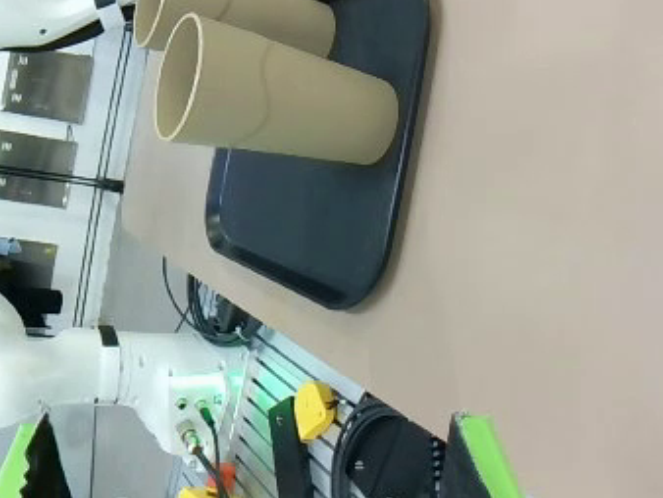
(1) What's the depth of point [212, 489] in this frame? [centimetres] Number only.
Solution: 93.9
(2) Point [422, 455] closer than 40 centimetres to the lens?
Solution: no
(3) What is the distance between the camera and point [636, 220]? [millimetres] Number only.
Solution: 329
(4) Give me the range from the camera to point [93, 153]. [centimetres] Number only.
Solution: 418.4
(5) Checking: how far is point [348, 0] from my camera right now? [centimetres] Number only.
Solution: 57.8
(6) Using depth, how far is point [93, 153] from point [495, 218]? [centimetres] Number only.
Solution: 411.8
